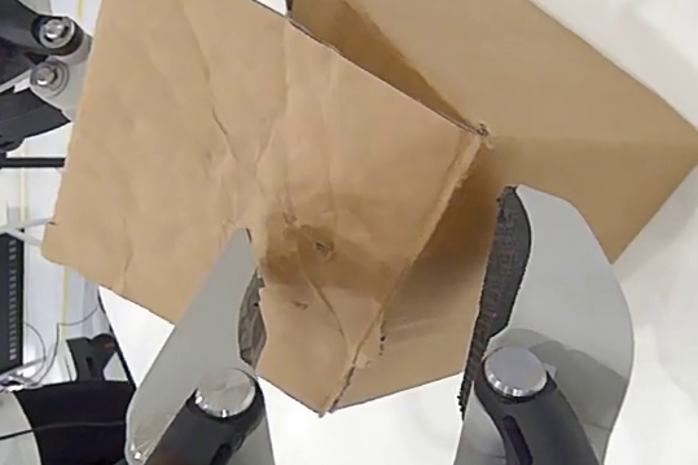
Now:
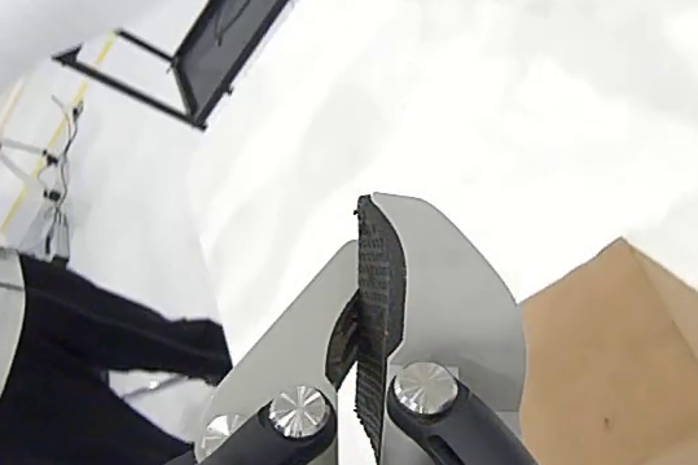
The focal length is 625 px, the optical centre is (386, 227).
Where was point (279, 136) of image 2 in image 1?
hidden
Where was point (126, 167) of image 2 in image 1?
hidden
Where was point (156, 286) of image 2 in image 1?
hidden
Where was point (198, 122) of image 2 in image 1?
hidden
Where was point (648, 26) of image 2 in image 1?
hidden
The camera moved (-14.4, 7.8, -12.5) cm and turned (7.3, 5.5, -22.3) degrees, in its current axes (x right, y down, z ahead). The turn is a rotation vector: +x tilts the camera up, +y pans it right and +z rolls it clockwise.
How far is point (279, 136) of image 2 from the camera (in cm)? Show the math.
Match in image 1: hidden, so can't triangulate
Estimated depth ≈ 62.3 cm
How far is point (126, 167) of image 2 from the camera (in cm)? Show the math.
Match in image 1: hidden, so can't triangulate
Estimated depth ≈ 253.3 cm
